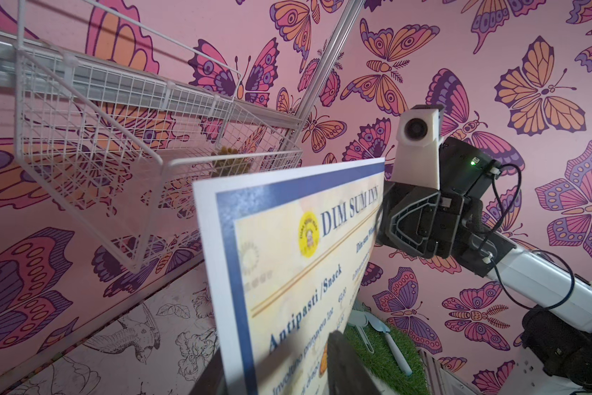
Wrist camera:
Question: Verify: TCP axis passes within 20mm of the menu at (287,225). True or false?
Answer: false

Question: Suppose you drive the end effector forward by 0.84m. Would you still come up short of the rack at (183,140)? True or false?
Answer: false

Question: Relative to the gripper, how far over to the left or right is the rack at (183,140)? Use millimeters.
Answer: 177mm left or so.

